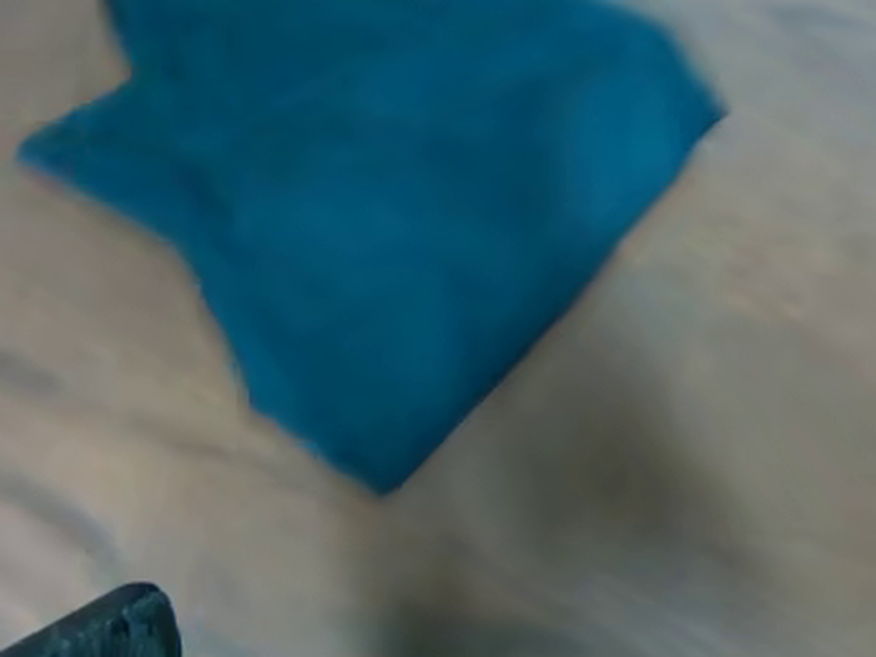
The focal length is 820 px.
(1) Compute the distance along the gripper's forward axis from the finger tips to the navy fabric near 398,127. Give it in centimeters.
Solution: 31.6
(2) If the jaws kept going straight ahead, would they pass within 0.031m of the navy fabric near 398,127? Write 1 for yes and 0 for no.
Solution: 0
